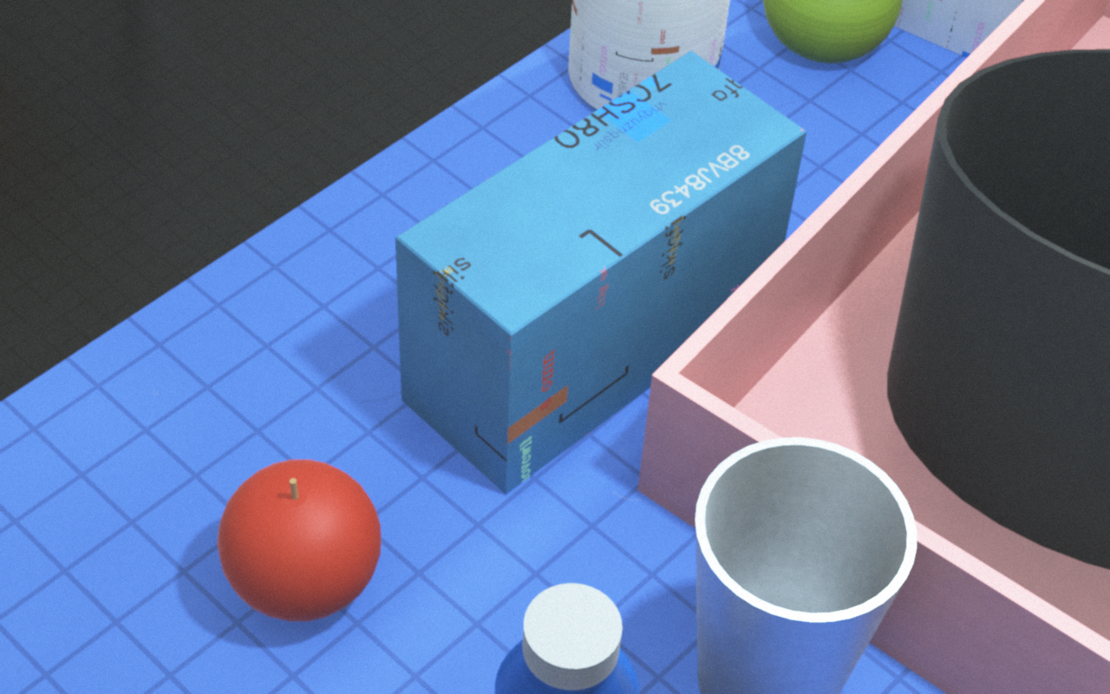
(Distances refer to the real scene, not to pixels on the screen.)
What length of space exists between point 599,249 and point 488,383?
0.219ft

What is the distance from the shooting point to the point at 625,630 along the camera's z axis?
0.712 meters

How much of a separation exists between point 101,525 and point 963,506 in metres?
0.347

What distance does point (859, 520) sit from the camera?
652 millimetres

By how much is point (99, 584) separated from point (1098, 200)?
442 mm

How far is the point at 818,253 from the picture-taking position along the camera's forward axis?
0.764m

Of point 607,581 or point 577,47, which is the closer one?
point 607,581

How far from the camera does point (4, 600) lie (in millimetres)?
709

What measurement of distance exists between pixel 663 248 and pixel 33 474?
0.270 metres

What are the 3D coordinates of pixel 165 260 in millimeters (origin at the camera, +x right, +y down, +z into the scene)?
(-424, -94, 2012)

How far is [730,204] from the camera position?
73.7cm

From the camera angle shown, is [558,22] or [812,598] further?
[558,22]

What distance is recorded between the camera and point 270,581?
0.672m

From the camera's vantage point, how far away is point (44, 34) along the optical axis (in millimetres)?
2239

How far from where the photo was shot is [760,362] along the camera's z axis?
0.777 metres

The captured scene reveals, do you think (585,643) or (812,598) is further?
(812,598)

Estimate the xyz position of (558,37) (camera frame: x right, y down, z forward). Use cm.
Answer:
(0.2, -15.6, 93.1)
